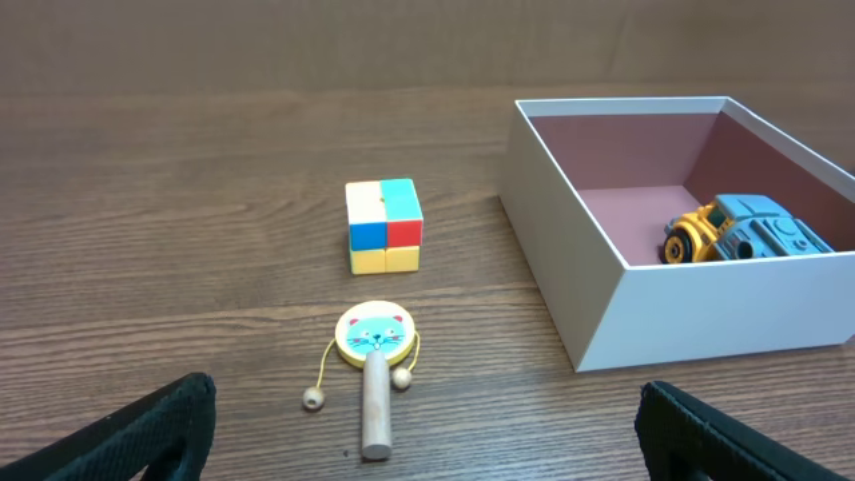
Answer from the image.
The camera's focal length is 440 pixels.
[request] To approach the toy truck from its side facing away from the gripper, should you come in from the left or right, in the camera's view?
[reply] right
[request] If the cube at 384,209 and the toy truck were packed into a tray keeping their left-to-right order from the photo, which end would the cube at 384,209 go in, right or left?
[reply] left
